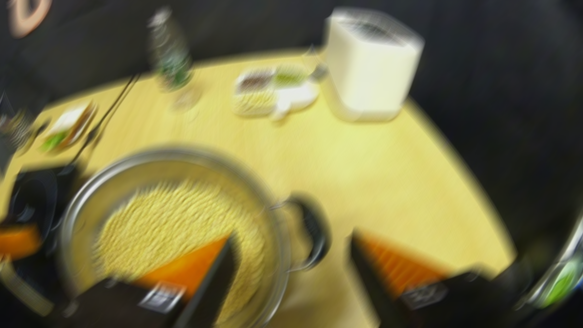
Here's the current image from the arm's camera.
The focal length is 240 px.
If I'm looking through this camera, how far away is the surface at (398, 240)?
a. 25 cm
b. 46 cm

a.

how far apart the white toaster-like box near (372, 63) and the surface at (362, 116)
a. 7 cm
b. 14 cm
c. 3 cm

b.

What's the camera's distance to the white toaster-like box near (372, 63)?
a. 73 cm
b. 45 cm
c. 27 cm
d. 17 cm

c.

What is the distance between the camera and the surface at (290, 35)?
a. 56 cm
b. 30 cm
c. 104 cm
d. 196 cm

a.

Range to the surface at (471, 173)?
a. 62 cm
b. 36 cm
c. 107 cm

a.

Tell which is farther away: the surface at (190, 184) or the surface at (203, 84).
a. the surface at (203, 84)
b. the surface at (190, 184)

a.

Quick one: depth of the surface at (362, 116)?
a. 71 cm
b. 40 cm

b.

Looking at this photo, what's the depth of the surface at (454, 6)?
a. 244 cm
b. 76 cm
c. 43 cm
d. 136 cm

c.

